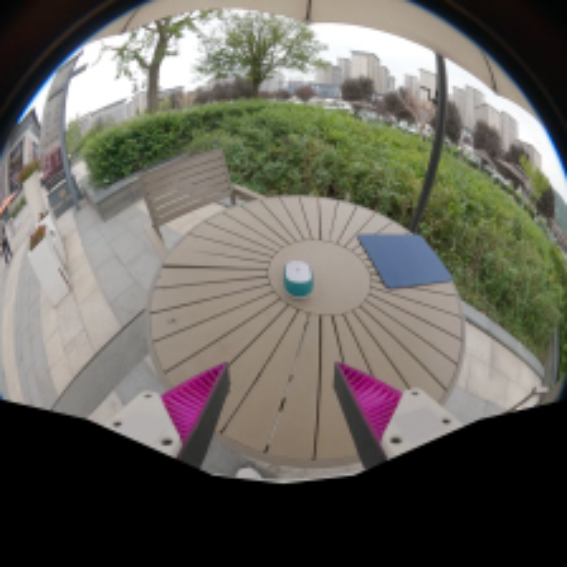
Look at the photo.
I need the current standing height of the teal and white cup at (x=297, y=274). Approx. 40 millimeters
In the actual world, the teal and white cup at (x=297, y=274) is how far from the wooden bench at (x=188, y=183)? Approx. 849 millimeters
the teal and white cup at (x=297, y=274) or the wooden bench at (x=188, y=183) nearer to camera The teal and white cup
